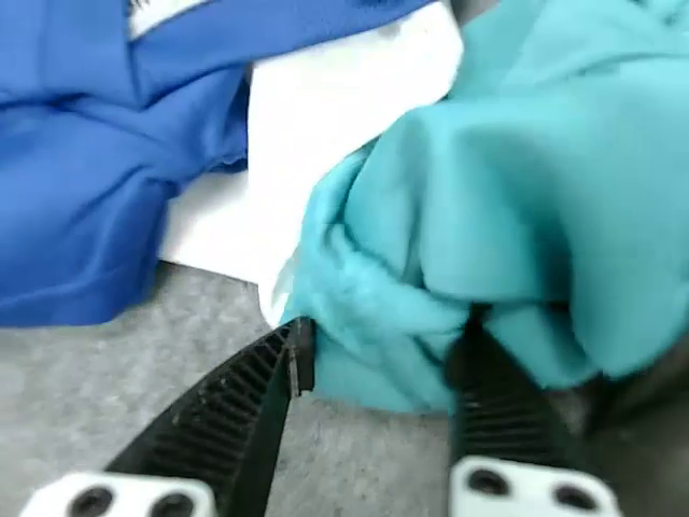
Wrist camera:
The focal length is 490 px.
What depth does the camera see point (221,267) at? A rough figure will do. 6 inches
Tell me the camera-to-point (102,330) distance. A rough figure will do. 6 inches
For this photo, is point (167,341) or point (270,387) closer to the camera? Point (270,387)
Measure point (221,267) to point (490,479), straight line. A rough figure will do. 4 inches
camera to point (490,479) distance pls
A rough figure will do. 3 inches
